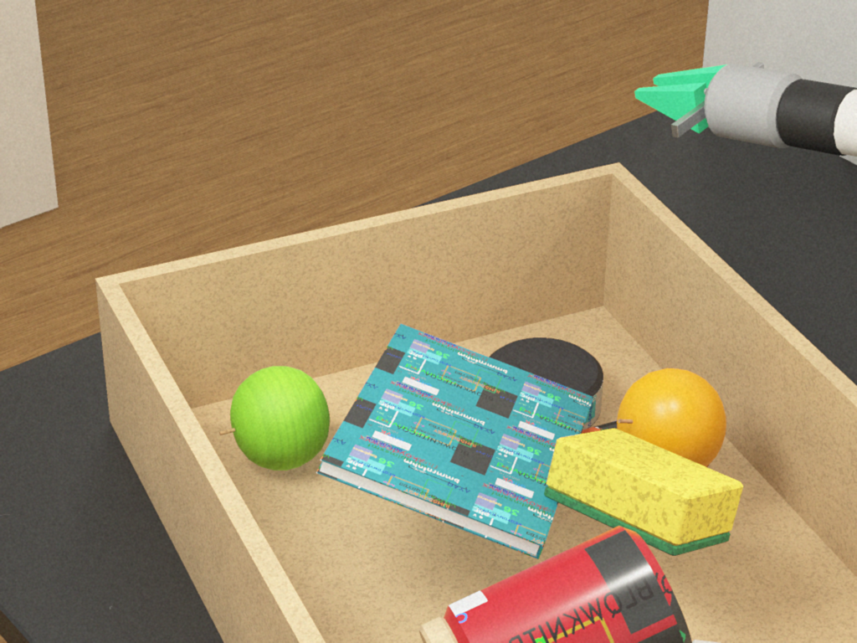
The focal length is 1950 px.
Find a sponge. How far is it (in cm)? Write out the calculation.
Position in the image: (644, 491)
Opposite edges: (553, 453), (730, 529)
Apparent span = sqrt((730 - 553)^2 + (529 - 453)^2) = 193 px
True span: about 11.5 cm
Distance from the camera = focal length * true span / apparent span = 1950 * 11.5 / 193 = 116.2 cm
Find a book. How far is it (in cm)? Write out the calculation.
Position in the image: (457, 439)
Opposite edges: (357, 397), (548, 471)
Apparent span = sqrt((548 - 357)^2 + (471 - 397)^2) = 205 px
True span: about 12.8 cm
Distance from the camera = focal length * true span / apparent span = 1950 * 12.8 / 205 = 121.8 cm
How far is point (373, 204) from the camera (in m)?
2.871
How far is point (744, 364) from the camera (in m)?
1.315
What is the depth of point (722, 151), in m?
1.707
